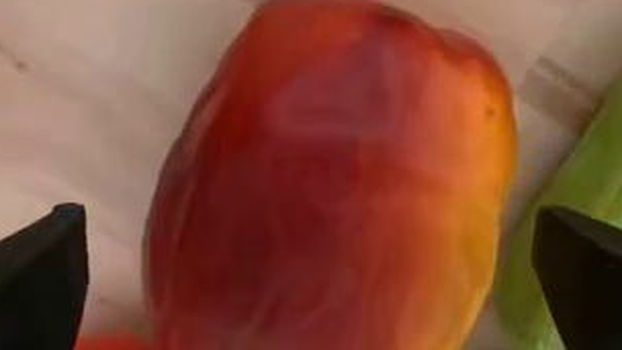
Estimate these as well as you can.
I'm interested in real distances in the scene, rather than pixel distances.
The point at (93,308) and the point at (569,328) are 5.7 inches apart.
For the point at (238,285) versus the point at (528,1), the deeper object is the point at (528,1).
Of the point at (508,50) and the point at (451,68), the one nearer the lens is the point at (451,68).
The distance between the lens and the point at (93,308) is 7.9 inches.
